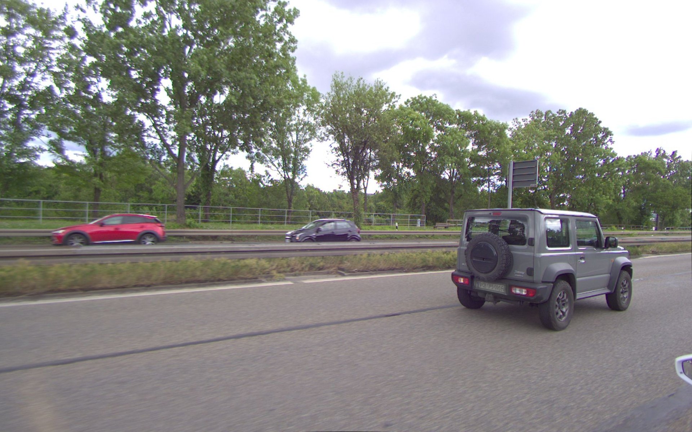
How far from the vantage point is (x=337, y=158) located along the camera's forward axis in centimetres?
2687

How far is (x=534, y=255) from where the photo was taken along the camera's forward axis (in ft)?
15.6

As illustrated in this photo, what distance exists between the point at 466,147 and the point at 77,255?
124 feet

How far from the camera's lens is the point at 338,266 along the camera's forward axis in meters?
9.83

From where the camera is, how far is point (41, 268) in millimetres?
7046

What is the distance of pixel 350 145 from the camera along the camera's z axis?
28048 mm

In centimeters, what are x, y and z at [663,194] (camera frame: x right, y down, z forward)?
(5882, -432, 6632)

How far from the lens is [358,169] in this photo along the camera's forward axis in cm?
2695

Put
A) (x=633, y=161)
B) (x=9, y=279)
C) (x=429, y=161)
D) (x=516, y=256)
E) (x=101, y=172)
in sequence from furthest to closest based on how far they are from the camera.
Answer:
(x=633, y=161)
(x=429, y=161)
(x=101, y=172)
(x=9, y=279)
(x=516, y=256)

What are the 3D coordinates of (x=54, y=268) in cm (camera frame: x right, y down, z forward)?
(-548, 90, 661)

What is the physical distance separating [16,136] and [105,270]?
21383 mm

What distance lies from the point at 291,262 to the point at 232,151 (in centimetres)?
1750

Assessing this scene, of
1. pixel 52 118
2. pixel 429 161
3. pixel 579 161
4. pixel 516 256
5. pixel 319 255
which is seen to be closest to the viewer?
pixel 516 256

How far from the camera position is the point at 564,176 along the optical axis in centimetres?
5254

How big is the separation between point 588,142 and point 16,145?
203 feet

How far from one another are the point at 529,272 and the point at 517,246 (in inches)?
13.3

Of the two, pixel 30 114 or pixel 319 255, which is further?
pixel 30 114

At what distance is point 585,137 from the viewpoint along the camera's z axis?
51.4m

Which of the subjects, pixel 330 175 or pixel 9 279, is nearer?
pixel 9 279

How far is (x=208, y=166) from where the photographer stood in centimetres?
2922

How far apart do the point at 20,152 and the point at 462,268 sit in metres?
27.2

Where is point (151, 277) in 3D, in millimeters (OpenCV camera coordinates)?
(-4072, 1162, 7339)
